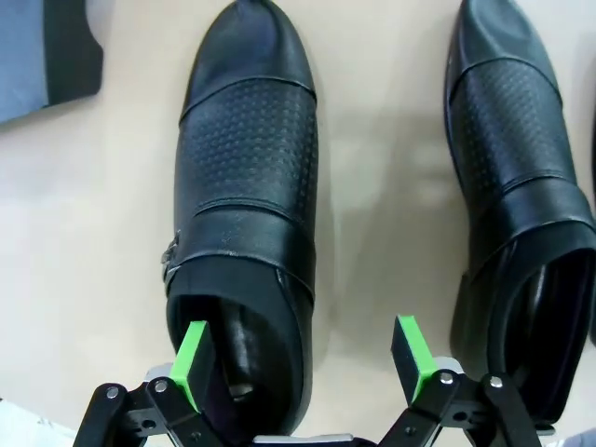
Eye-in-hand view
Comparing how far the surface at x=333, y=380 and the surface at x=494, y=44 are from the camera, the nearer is the surface at x=494, y=44.
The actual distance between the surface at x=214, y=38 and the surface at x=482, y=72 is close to 0.160 meters.
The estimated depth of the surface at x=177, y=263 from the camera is 0.144 meters.
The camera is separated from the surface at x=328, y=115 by 0.208 meters.
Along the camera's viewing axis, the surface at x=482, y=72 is 0.155 meters out.
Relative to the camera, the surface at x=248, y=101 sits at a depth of 0.170 meters.
